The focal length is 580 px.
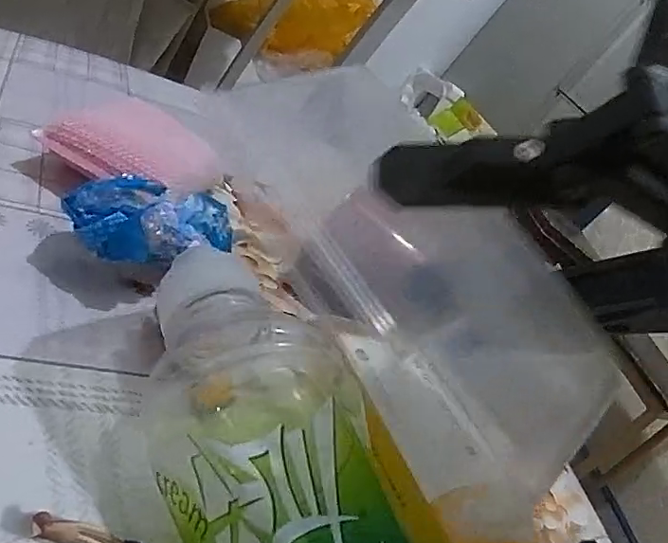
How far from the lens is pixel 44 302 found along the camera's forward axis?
0.719 feet

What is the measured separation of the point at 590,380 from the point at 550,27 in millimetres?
2068

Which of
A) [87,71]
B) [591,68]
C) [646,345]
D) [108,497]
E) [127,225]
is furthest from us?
[591,68]

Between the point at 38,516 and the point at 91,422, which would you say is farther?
the point at 91,422

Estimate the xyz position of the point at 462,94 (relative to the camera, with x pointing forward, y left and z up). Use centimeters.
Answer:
(202.5, -45.3, 65.8)

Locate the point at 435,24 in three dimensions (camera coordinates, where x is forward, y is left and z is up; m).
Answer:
(2.129, -0.378, 0.987)

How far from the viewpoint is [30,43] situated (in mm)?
417

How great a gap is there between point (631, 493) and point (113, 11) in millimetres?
1830

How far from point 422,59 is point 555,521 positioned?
2.172 meters

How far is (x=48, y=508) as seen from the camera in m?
0.153

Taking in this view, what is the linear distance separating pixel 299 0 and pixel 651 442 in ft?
5.334

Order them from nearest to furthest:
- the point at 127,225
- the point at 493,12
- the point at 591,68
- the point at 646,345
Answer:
1. the point at 127,225
2. the point at 646,345
3. the point at 591,68
4. the point at 493,12

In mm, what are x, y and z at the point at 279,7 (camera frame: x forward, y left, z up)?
(1225, 124, 606)

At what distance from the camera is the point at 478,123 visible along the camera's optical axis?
1877 millimetres

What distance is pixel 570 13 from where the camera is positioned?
1.810m

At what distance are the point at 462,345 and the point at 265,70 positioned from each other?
158.0 cm

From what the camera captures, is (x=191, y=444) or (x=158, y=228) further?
(x=158, y=228)

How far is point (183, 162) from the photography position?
1.049ft

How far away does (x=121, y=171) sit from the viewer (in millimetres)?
284

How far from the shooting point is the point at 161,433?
0.157m

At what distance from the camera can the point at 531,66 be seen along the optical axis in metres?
1.890

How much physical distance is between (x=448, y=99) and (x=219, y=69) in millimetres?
881

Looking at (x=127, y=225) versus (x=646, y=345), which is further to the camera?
(x=646, y=345)
